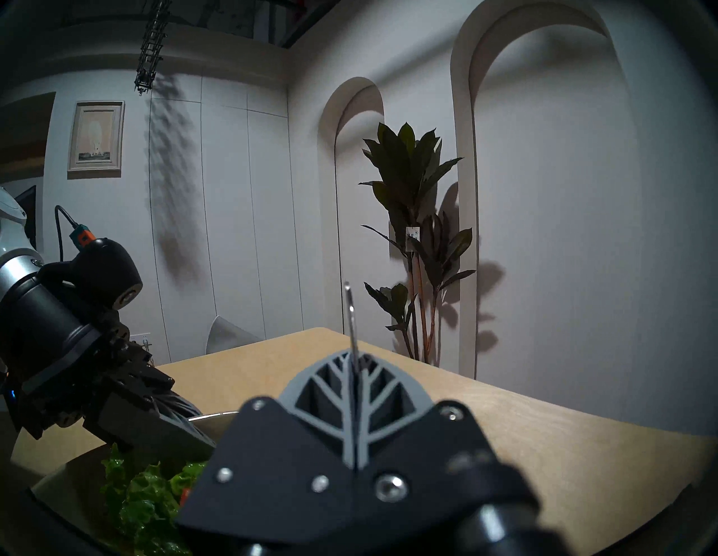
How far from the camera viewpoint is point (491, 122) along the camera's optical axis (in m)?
1.34

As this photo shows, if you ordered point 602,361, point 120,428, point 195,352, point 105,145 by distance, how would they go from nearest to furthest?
point 120,428 → point 602,361 → point 105,145 → point 195,352

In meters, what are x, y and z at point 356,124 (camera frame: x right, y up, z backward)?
(0.014, 1.246, -2.137)

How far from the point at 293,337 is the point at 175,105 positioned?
2.38 metres

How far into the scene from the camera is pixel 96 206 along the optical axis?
1.64 meters

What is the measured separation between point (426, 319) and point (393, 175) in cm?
81.4

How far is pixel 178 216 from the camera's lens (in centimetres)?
201.9

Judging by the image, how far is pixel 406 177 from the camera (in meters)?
1.28

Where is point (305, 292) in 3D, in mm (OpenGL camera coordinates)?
(-492, -146, -2683)

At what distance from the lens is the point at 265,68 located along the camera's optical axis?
2323mm

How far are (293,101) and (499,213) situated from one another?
2208mm

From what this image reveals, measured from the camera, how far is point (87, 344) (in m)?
0.13

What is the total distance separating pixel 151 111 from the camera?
179.3 centimetres

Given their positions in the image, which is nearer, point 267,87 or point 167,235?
point 167,235

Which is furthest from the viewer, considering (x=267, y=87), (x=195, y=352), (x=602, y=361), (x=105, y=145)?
(x=267, y=87)

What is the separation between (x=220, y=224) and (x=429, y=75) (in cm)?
188.8

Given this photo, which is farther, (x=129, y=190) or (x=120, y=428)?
(x=129, y=190)

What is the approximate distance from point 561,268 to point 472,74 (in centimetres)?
116.4

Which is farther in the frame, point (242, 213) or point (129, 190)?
point (242, 213)

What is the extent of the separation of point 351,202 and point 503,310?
144.8 centimetres

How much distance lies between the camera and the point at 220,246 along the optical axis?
224.4cm

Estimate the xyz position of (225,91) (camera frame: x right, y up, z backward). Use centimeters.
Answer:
(-112.5, 162.6, -213.0)

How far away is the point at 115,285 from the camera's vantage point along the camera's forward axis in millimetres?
146
